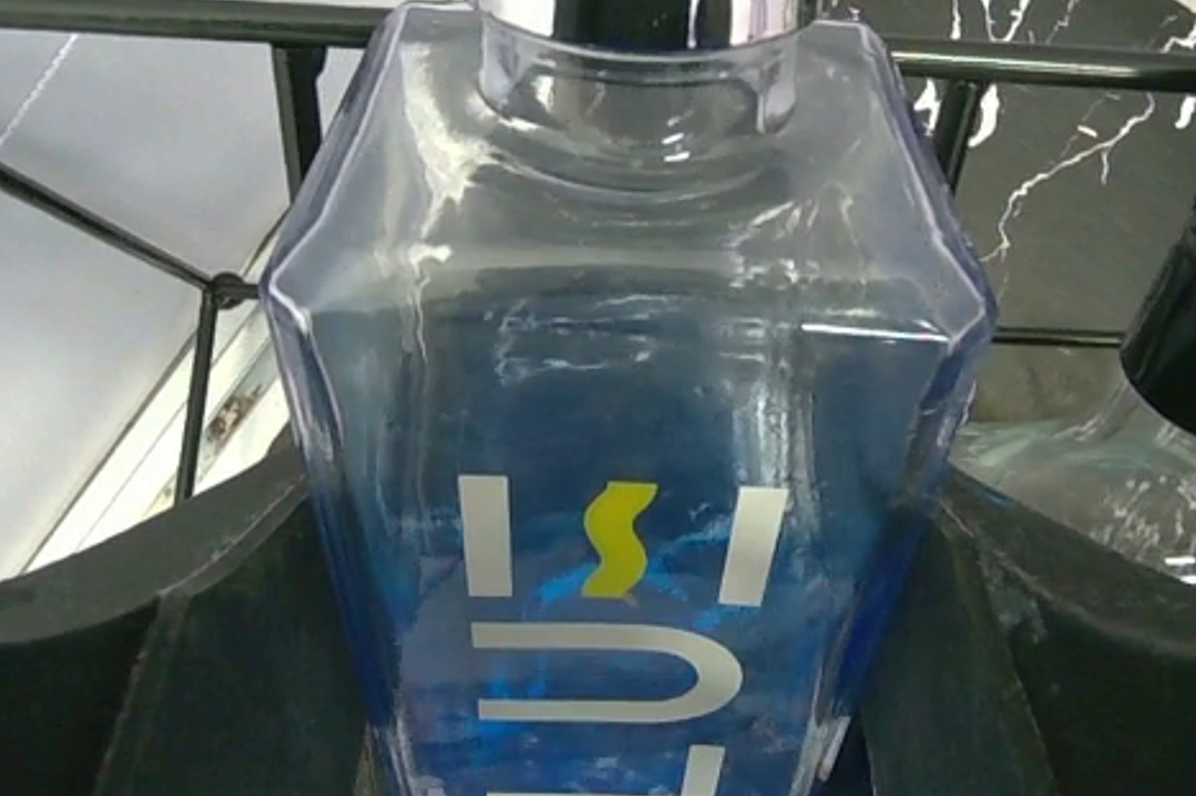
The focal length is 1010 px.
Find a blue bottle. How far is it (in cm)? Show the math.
Location: (626, 444)
Opposite edges: (280, 365), (960, 223)
Apparent size = √((960 − 280)² + (365 − 223)²) = 695 px
Actual size ≈ 5.9 cm
Distance = focal length × actual size ÷ apparent size = 1010 × 5.9 ÷ 695 = 8.6 cm
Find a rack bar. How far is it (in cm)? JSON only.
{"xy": [88, 8], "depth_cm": 11.9}
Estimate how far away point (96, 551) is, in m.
0.08
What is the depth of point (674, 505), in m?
0.09
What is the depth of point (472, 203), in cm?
8.4
